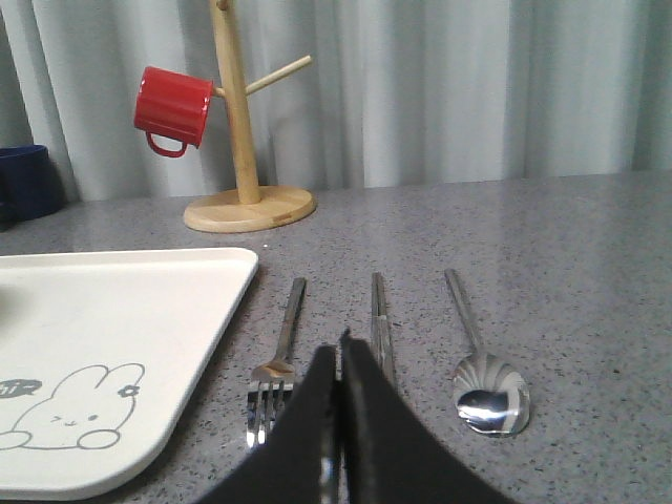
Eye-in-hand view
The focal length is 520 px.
Q: distance between the point at (276, 308) and the point at (47, 234) (cm)? Roughly is fine. Digits only.
34
Give the depth of the point at (80, 126) relative to the camera. Report lengths in cm. Roughly is fine. Digits only.
67
what is distance of the point at (47, 234) to the camera
Report lengths in cm. Roughly is fine. Digits only.
57
The point at (562, 188) — depth (cm)? Roughly is fine. Digits only.
61
